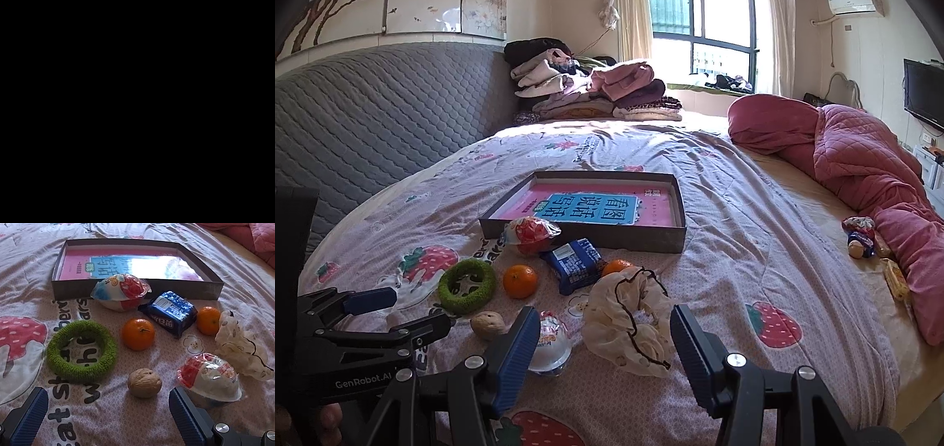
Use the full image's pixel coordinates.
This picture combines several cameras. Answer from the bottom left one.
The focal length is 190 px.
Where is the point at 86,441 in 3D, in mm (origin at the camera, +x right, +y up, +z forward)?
(-43, -98, 148)

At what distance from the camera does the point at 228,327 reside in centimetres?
21.0

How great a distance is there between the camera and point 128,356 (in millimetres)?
219

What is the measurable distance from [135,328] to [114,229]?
51.1 centimetres

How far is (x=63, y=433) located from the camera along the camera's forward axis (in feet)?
0.485

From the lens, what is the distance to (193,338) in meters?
0.253

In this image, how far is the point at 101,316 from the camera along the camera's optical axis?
252 millimetres

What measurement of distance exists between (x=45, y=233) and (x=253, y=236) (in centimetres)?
82.3

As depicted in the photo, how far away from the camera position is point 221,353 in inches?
8.27

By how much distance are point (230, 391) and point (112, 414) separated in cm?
11.1

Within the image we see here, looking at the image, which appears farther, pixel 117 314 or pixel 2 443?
pixel 117 314

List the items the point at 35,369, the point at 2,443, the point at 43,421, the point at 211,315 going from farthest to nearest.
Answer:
1. the point at 211,315
2. the point at 35,369
3. the point at 43,421
4. the point at 2,443

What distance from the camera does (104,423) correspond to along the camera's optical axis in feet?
0.520

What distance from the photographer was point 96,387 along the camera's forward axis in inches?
7.14

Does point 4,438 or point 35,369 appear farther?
point 35,369

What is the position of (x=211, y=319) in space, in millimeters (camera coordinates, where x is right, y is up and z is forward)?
(105, 20, 251)

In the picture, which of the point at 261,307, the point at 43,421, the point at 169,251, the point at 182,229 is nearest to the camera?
the point at 43,421

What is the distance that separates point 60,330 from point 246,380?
0.242 metres

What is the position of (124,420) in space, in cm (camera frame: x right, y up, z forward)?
(-1.0, -8.0, 16.4)

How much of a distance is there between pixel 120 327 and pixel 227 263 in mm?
443

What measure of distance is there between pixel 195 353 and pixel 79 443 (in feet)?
0.566

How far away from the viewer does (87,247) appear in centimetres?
42.7

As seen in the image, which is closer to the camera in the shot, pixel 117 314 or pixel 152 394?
pixel 152 394
